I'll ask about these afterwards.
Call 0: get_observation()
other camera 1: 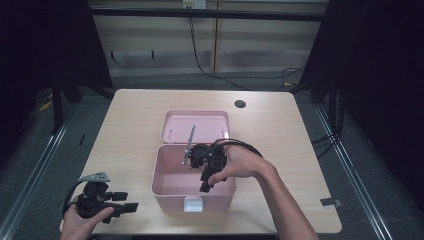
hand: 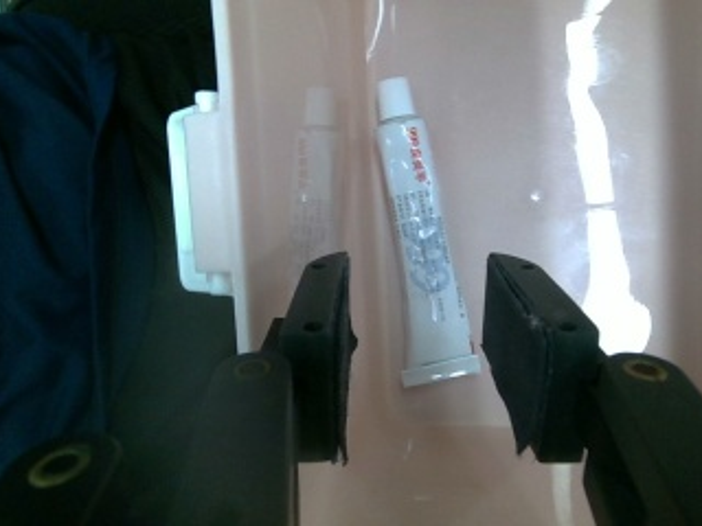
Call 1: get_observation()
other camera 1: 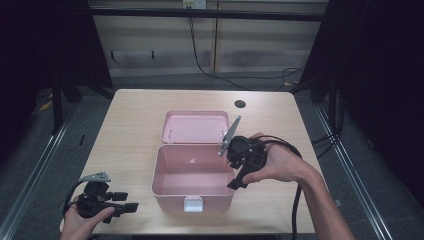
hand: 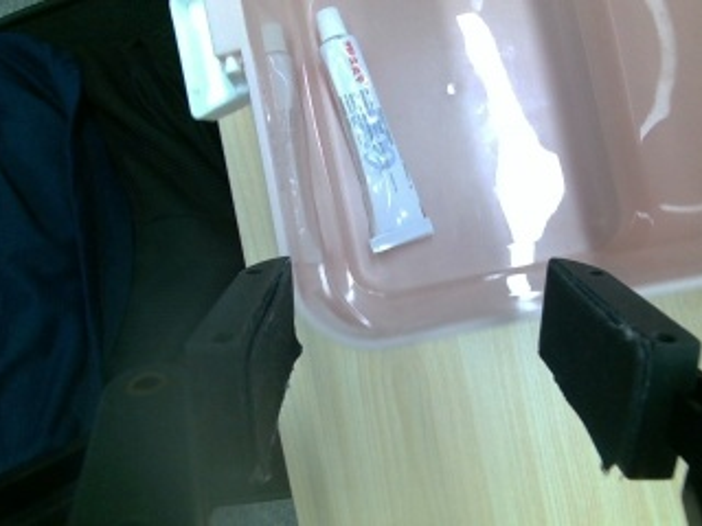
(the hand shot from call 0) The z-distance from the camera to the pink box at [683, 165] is 18.2 cm.
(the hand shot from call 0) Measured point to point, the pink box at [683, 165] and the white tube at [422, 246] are 10.9 cm apart.
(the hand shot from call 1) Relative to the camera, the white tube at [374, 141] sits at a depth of 24.3 cm.
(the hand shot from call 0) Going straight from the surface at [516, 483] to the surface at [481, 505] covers 2.0 cm.
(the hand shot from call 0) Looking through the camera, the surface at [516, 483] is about 21.5 cm away.
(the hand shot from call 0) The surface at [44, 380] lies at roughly 29.5 cm from the camera.
